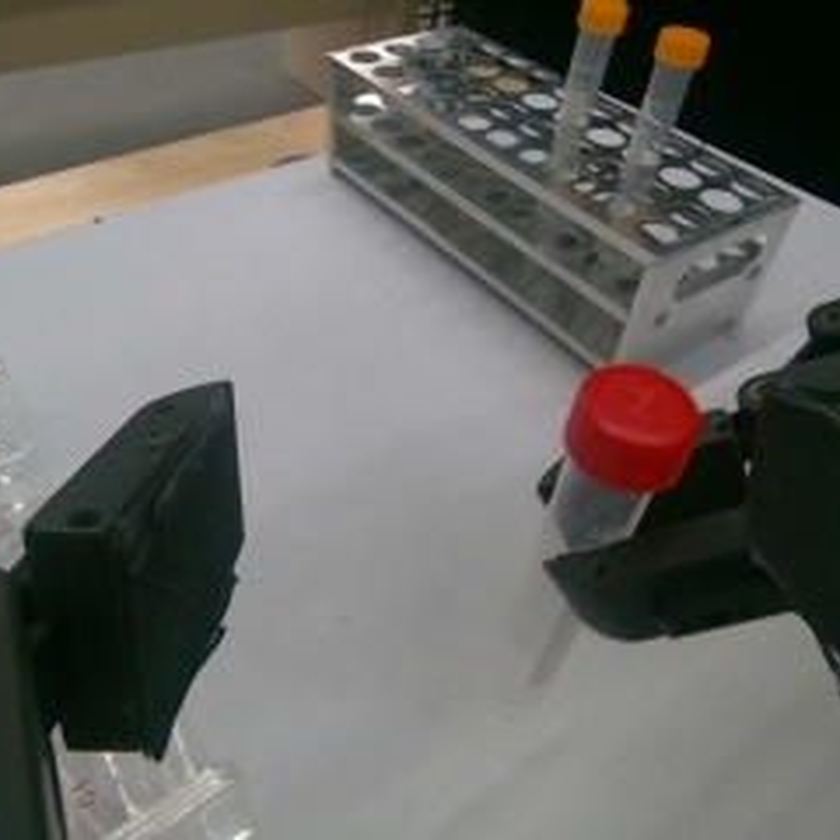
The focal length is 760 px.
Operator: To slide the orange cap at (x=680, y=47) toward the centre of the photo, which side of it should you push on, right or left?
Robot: right
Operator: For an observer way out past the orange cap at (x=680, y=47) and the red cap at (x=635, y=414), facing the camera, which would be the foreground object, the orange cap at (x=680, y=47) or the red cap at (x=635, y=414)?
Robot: the orange cap
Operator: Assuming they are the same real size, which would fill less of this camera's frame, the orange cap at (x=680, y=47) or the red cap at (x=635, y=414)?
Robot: the orange cap
